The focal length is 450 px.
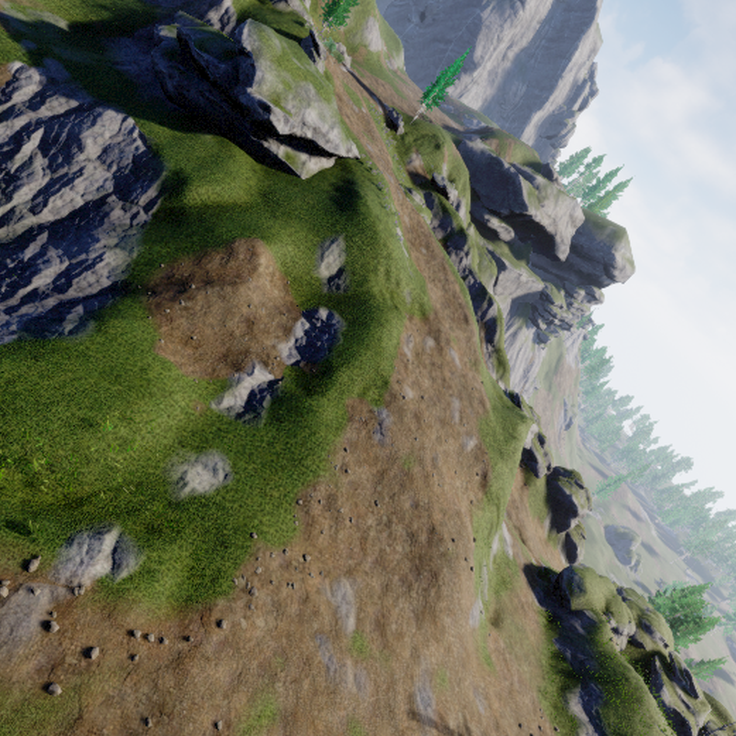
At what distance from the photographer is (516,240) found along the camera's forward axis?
77321mm

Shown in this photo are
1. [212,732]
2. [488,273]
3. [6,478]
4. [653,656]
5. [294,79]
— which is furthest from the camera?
[488,273]

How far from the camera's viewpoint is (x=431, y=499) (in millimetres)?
25841

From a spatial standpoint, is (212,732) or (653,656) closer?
(212,732)

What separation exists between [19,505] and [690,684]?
46957mm

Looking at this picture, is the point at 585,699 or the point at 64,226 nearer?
the point at 64,226

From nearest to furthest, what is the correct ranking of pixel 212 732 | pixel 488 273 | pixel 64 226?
pixel 212 732, pixel 64 226, pixel 488 273

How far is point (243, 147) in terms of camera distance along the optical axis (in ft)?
109

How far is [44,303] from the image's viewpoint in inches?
840

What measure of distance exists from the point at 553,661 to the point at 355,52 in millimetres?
72223

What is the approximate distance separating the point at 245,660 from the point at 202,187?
26.2 meters

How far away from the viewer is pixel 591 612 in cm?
3548

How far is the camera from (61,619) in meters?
12.8

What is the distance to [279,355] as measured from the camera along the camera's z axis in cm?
2623

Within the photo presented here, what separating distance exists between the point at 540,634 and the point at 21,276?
37868 millimetres

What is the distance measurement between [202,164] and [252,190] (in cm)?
364

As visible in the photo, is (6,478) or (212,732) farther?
(6,478)

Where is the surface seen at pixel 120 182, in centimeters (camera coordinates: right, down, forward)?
(-1581, -1185, 2727)

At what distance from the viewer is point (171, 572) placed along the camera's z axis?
1563 cm

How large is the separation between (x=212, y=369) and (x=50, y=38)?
29.0 meters

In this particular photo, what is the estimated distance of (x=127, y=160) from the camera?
27.7 m

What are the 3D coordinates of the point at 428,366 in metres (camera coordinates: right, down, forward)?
(4.33, -0.22, 33.30)

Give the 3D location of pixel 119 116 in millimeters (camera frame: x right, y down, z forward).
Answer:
(-16698, -16902, 28350)
